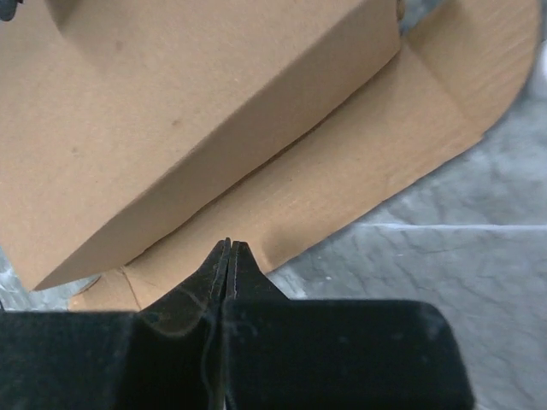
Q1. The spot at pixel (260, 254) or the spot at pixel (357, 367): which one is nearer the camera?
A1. The spot at pixel (357, 367).

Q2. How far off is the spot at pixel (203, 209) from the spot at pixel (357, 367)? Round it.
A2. Around 0.16 m.

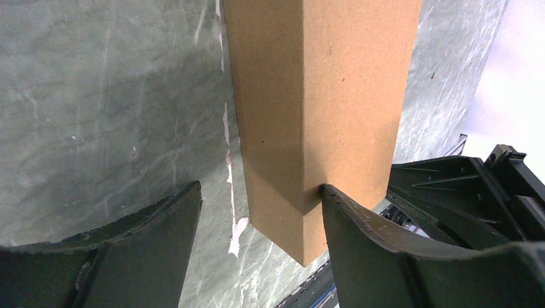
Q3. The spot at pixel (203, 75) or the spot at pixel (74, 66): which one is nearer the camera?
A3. The spot at pixel (74, 66).

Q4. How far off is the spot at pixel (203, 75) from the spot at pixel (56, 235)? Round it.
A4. Around 0.09 m.

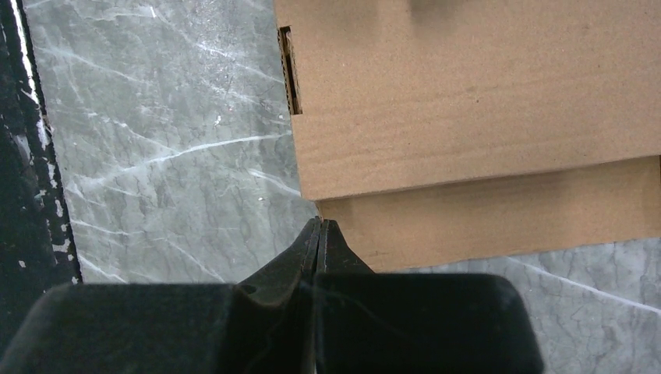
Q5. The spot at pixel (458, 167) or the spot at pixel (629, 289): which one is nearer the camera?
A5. The spot at pixel (458, 167).

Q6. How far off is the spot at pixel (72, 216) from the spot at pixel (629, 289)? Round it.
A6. Around 0.31 m.

